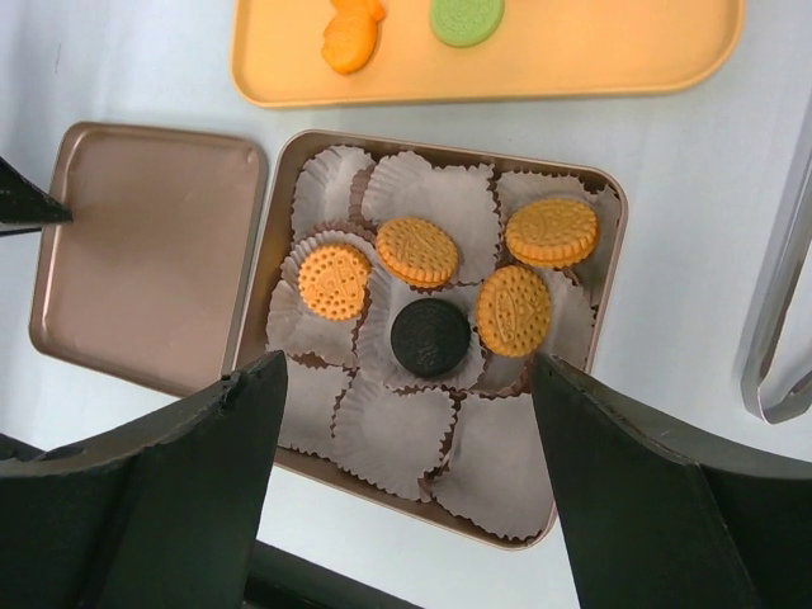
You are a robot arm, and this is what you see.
If the copper tin at (607, 193) were pushed directly away from the centre of the photo, which way would it move in the image, right or left?
Answer:
right
If the smooth orange tray at (571, 57) must end up exactly halfway across the photo, which way does it travel, right or left?
Answer:
left
If only the left half of the picture were blacked out, would the copper tin at (607, 193) be mostly blacked out too?
Answer:
no
Where would you grab the smooth orange tray at (571, 57), its left or right side, to pull it out toward the nearest side edge of the image?
Answer:
right
